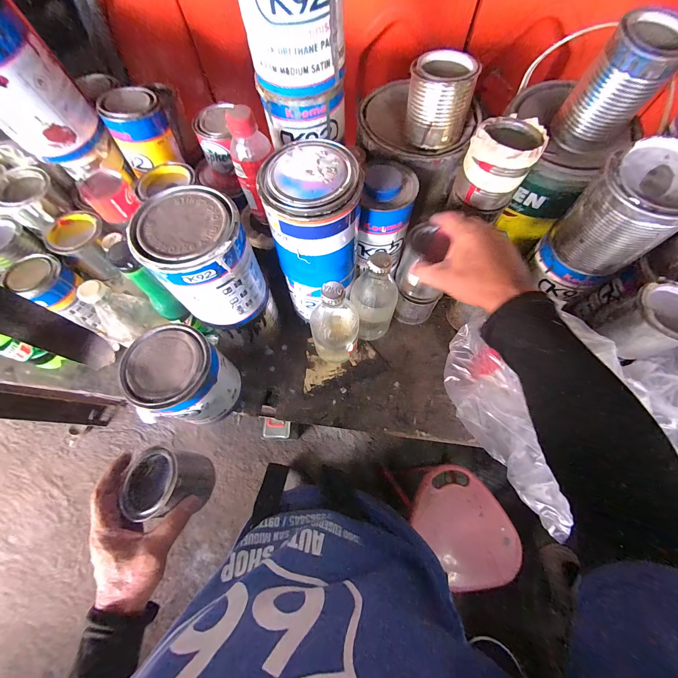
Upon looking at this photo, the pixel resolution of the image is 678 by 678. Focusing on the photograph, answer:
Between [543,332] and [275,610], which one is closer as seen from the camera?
[275,610]

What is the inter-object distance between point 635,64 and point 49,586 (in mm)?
2035

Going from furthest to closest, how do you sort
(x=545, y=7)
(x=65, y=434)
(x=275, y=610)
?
1. (x=65, y=434)
2. (x=545, y=7)
3. (x=275, y=610)

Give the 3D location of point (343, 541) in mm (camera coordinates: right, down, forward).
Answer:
(5, 209, 304)

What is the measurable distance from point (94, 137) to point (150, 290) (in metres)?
0.226

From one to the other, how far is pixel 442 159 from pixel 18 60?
0.461m

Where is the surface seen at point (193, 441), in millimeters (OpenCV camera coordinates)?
(-634, 444, 1280)

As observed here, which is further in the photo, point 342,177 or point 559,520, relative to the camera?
point 559,520

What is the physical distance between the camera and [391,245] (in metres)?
0.404

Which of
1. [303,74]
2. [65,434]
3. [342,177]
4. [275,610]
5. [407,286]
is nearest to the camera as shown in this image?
[275,610]

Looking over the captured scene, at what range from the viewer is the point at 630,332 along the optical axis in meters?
0.341

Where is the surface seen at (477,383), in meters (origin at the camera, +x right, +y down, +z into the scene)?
(0.175, 0.057, 0.371)

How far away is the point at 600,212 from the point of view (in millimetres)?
318

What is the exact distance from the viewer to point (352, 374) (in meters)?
0.472

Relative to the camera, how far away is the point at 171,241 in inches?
10.75

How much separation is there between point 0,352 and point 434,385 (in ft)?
2.017

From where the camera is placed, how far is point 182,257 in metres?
0.266

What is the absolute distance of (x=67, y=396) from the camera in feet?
3.638

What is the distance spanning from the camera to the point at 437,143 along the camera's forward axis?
36.7 cm

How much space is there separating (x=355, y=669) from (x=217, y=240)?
32.4 centimetres

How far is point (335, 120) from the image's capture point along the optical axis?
37.3 cm

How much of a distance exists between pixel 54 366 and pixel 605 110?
825mm

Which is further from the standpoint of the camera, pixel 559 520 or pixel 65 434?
pixel 65 434
